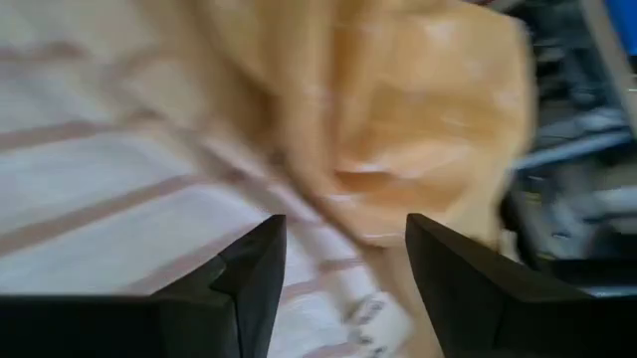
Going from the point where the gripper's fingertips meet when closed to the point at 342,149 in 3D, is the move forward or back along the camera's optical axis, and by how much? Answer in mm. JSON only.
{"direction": "forward", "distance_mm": 56}

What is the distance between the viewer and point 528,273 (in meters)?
0.066

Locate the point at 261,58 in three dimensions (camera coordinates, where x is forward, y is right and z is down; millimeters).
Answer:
(178, -30, -67)

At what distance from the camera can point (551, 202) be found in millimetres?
2610

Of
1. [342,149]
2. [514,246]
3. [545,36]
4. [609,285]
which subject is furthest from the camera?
[545,36]

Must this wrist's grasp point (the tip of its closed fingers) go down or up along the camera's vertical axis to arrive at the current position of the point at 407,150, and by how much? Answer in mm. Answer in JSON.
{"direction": "up", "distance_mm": 34}

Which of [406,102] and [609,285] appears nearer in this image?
[406,102]

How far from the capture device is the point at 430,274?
0.088 m

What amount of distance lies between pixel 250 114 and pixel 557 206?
126.52 inches

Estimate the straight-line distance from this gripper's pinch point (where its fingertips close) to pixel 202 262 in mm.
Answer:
74

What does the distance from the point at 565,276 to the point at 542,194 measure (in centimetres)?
158.7

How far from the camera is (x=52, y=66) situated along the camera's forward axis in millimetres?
130

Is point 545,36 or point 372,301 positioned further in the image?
point 545,36

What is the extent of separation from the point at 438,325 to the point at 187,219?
0.112m

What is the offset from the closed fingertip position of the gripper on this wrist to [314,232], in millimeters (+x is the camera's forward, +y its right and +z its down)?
(83, -12, 12)

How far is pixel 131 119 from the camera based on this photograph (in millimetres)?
144

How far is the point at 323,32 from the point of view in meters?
0.152

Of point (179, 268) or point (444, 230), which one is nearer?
point (444, 230)

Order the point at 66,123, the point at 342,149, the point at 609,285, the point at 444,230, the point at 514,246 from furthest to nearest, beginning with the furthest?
the point at 609,285, the point at 514,246, the point at 342,149, the point at 66,123, the point at 444,230

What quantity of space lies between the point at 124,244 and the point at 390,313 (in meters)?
0.165

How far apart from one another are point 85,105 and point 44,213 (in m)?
0.047

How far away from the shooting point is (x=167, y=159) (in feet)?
0.487

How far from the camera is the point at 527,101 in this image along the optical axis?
19.6cm

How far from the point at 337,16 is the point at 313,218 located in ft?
0.360

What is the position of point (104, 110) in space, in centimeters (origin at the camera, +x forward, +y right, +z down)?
(13.7, -9.1, -3.0)

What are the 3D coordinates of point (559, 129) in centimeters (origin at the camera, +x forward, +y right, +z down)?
(268.5, 205.0, -42.4)

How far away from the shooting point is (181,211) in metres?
0.146
